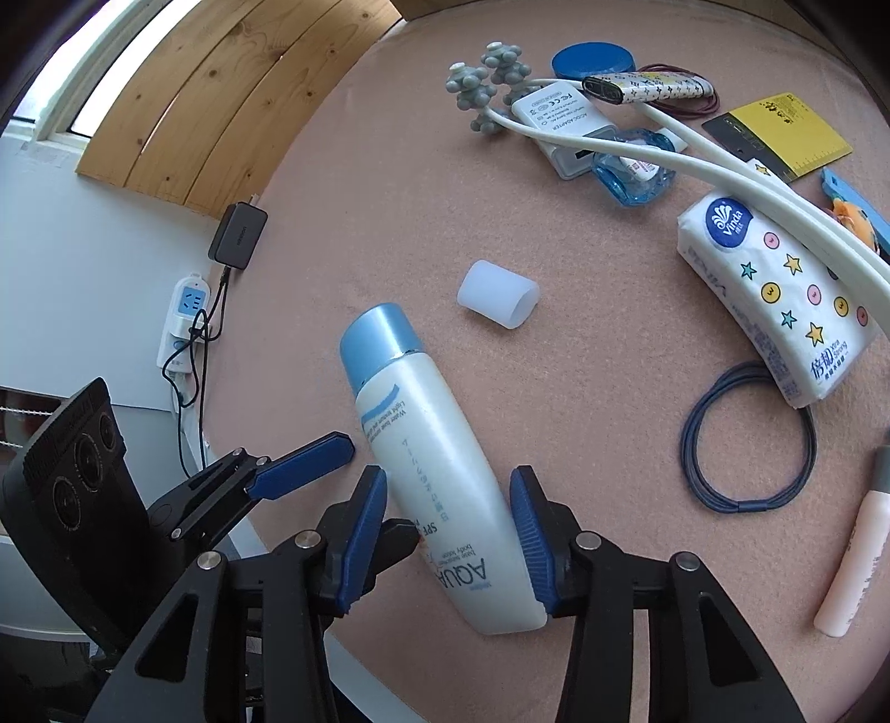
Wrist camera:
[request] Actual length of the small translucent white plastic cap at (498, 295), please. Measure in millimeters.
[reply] 31
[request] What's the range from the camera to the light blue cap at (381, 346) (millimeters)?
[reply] 130
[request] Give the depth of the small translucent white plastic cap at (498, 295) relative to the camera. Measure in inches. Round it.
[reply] 5
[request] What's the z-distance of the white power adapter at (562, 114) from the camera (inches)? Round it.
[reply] 4
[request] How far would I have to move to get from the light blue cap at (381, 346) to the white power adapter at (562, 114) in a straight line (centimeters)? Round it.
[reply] 13
